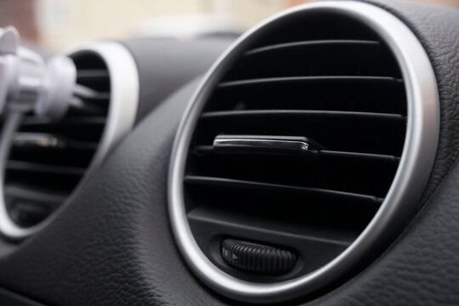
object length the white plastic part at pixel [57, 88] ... 1 inch.
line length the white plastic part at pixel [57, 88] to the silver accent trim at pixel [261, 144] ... 4 inches.
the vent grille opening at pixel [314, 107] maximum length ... 3 inches.
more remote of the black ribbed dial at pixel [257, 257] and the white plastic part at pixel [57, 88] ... The white plastic part.
